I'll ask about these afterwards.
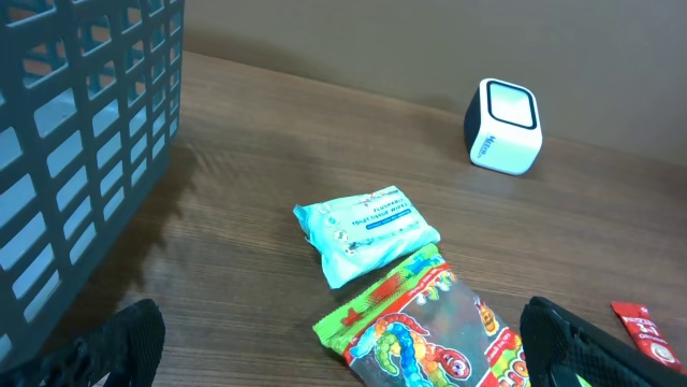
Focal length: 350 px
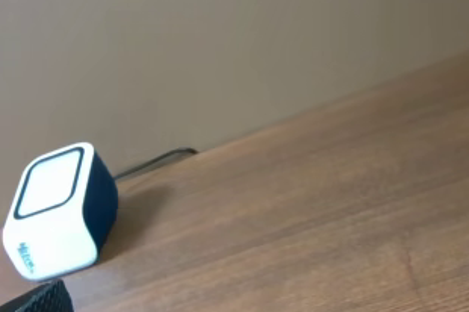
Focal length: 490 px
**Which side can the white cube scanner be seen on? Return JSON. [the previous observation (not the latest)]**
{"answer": "right"}

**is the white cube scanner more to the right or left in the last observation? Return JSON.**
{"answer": "left"}

